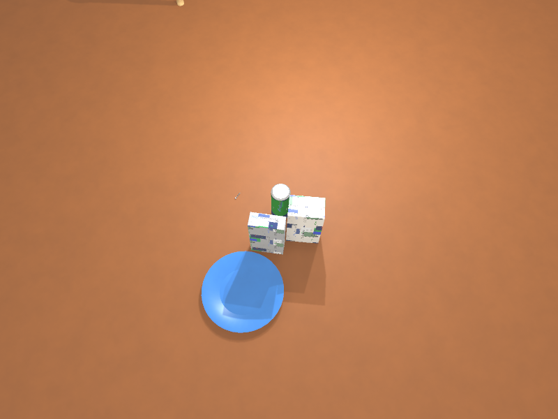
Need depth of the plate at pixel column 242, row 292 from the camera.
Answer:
106.4 cm
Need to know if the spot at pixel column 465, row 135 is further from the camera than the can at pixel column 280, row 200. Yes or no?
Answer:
yes
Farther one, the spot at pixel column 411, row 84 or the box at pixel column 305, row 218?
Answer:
the spot at pixel column 411, row 84
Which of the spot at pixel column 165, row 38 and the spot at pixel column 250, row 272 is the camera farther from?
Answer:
the spot at pixel column 165, row 38
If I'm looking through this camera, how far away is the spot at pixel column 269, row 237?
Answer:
102.0 cm
